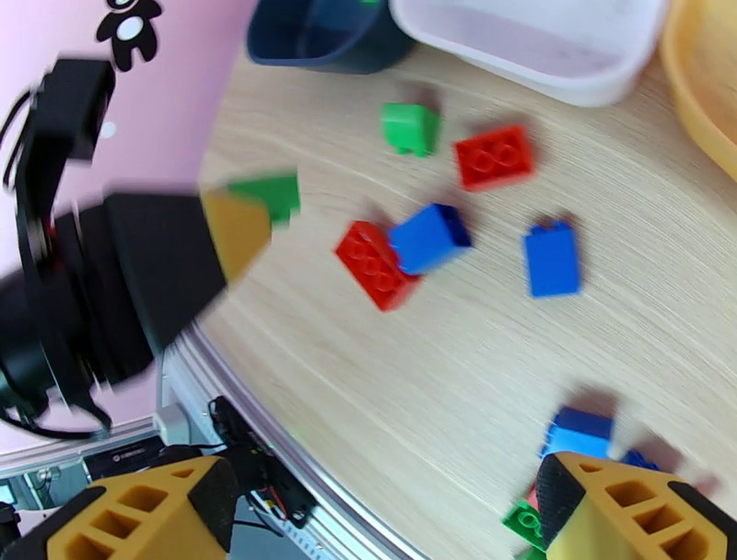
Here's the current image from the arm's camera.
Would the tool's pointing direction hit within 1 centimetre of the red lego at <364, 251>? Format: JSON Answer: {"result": false}
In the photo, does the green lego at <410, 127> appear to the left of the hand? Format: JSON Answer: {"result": false}
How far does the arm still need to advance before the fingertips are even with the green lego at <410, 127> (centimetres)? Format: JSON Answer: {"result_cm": 20.6}
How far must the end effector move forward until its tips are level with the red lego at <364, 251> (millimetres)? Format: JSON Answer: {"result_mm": 205}
